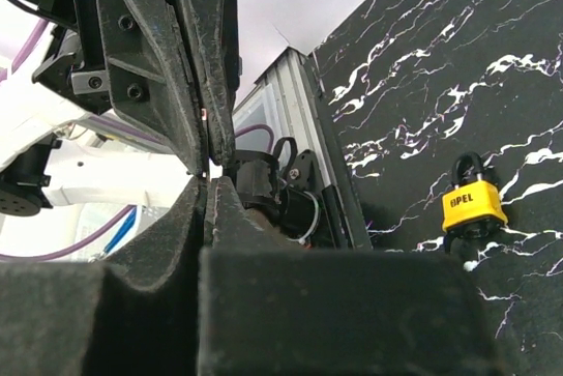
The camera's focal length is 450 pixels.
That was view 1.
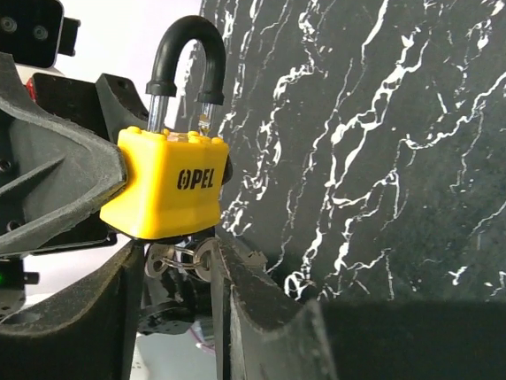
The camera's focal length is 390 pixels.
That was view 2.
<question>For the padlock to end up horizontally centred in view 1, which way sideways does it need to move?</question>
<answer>left</answer>
